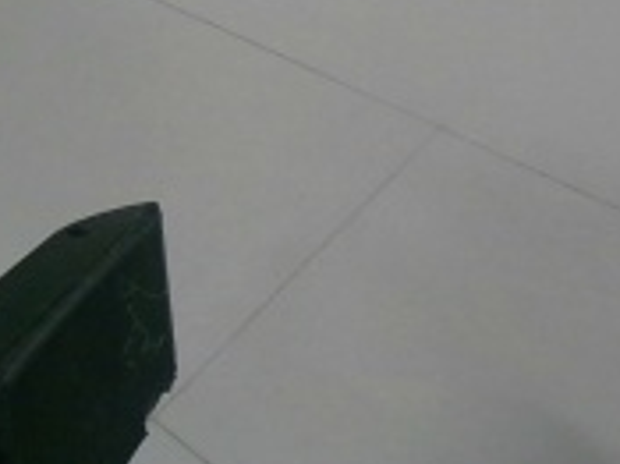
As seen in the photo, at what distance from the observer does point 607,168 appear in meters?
0.17

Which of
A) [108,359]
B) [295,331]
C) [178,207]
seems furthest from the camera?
[178,207]

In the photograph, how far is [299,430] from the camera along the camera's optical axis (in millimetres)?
144

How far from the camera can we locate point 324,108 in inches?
7.77

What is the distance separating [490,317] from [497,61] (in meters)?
0.08

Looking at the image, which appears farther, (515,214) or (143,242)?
(515,214)

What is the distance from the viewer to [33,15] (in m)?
0.25

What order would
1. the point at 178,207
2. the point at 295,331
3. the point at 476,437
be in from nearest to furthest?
1. the point at 476,437
2. the point at 295,331
3. the point at 178,207

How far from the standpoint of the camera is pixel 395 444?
13.8 centimetres

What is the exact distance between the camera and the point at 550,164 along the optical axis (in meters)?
0.17

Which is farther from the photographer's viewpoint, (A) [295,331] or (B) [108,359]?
(A) [295,331]

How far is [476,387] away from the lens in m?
0.14

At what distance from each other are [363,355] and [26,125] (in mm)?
117

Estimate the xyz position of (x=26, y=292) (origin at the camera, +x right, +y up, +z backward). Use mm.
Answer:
(-27, -6, -78)

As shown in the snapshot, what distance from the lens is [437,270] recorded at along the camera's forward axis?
160mm

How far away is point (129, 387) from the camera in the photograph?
0.09 metres

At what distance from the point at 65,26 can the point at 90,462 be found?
18.7 centimetres

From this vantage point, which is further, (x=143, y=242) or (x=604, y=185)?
(x=604, y=185)

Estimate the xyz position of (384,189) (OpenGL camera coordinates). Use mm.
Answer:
(18, 10, -177)

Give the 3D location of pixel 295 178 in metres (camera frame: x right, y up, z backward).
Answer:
(-0.003, 0.013, -0.184)

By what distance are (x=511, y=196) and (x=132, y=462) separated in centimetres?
9.4

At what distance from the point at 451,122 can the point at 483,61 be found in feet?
0.08
